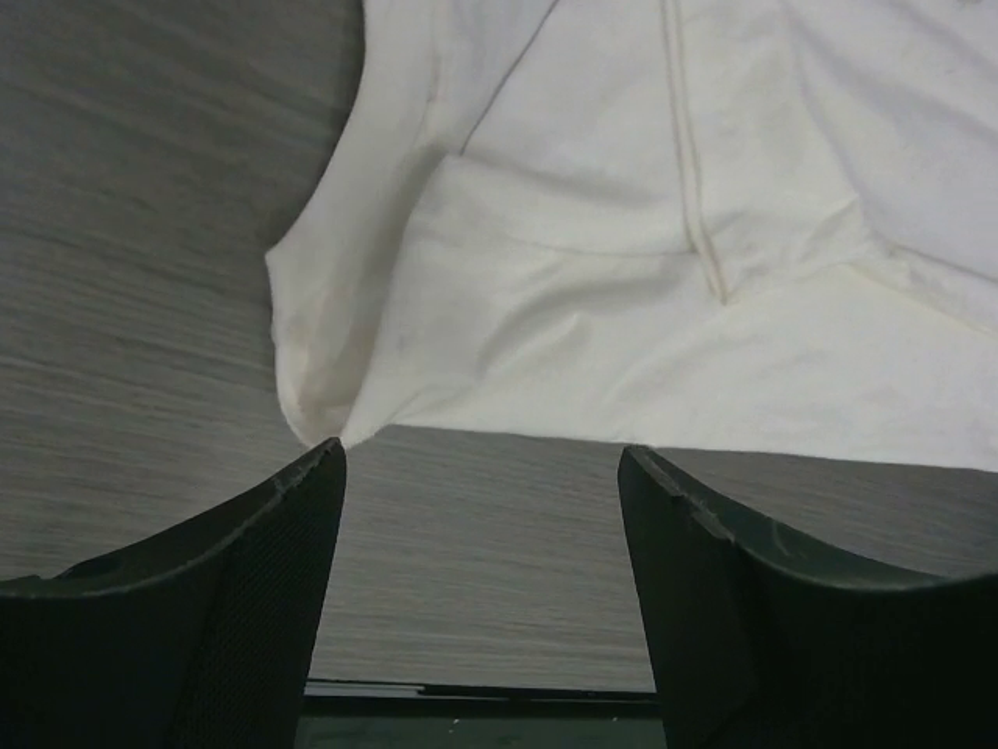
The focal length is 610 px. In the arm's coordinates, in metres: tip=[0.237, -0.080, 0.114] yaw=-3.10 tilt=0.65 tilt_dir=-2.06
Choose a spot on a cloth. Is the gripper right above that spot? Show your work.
Cloth: pixel (649, 222)
Going straight down, the gripper lands at: (397, 349)
Gap right in the picture ≈ 0.108 m
Gap up in the picture ≈ 0.045 m
Picture right, in the arm's axes = (cos(yaw), sin(yaw)) = (cos(-3.10), sin(-3.10)) = (-0.999, -0.042)
Picture up, in the arm's axes = (-sin(yaw), cos(yaw)) = (0.042, -0.999)
Move = gap right × picture right + gap up × picture up = 0.108 × (-0.999, -0.042) + 0.045 × (0.042, -0.999) = (-0.106, -0.049) m
New position = tip + move = (0.237, -0.080) + (-0.106, -0.049) = (0.131, -0.129) m
Distance to move = √((-0.106)² + (-0.049)²) = 0.117 m
Lined up (within 0.02 m)? 0.117 ≥ 0.02, so no
